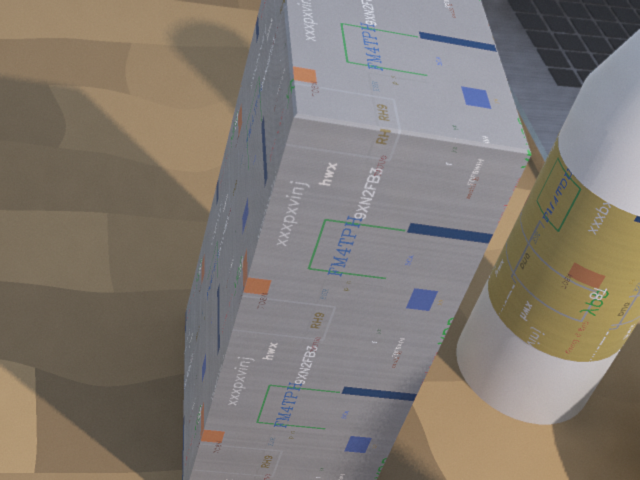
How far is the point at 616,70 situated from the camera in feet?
1.252

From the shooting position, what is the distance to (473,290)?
1.691 ft

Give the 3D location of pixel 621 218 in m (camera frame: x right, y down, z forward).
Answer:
(0.104, -0.007, 0.391)

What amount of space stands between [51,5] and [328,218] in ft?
1.141

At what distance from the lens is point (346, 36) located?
0.313m

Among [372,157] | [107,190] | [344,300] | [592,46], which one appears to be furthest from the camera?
[592,46]

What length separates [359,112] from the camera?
28.8 centimetres

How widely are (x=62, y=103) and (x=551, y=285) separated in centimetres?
25.5

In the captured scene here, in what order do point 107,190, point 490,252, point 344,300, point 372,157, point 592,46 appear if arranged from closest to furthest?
point 372,157
point 344,300
point 107,190
point 490,252
point 592,46

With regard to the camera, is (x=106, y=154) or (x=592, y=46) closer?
(x=106, y=154)

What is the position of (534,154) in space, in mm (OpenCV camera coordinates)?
(114, -45, 598)

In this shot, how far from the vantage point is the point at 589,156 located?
15.31 inches

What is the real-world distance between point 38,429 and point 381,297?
5.89 inches

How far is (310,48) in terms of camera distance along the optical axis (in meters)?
0.304

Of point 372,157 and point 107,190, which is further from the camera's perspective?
point 107,190

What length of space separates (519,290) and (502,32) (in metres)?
0.280

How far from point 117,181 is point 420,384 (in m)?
0.210

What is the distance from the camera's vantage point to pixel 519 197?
1.890 feet

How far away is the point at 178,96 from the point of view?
1.861 feet

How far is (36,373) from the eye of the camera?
0.421m

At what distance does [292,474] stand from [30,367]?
4.36 inches

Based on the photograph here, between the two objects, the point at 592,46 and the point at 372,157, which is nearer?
the point at 372,157

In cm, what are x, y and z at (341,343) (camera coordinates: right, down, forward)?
(0.6, 3.1, 34.0)
